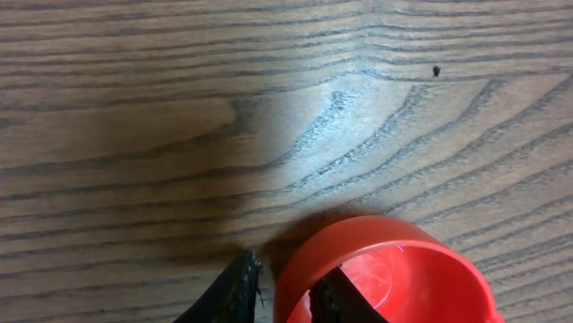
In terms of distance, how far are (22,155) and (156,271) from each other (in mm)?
59

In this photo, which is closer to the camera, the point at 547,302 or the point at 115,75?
the point at 115,75

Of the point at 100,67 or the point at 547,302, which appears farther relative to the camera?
the point at 547,302

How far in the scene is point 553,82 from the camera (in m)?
0.111

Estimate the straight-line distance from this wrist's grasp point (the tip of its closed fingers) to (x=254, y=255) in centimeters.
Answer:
1.6

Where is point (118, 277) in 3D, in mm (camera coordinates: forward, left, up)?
(103, 61, -41)

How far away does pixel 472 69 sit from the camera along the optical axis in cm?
10.8

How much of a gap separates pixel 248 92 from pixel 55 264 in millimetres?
90

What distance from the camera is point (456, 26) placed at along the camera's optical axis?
0.347 ft

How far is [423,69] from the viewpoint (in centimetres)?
10.6

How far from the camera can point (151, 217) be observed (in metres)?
0.102

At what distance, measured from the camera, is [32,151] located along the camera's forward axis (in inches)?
3.81

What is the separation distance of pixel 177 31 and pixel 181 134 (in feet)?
0.113

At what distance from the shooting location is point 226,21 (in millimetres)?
99

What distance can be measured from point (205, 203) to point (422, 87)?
0.089m

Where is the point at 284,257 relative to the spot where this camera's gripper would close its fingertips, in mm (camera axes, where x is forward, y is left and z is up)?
(13, 0, -1)

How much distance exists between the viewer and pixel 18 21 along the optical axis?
9.3 centimetres

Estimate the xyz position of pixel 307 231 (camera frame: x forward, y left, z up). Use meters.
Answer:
(0.108, -0.007, -0.025)

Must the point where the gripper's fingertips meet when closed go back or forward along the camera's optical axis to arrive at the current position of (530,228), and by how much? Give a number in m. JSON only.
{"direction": "forward", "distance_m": 0.021}

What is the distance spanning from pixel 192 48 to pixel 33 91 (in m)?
0.054

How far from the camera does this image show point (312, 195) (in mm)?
107

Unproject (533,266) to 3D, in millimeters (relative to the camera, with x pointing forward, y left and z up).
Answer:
(118, -101, -43)

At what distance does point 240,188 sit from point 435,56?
0.282 feet

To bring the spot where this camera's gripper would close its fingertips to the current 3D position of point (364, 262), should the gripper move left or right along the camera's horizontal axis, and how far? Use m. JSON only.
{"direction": "right", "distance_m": 0.029}
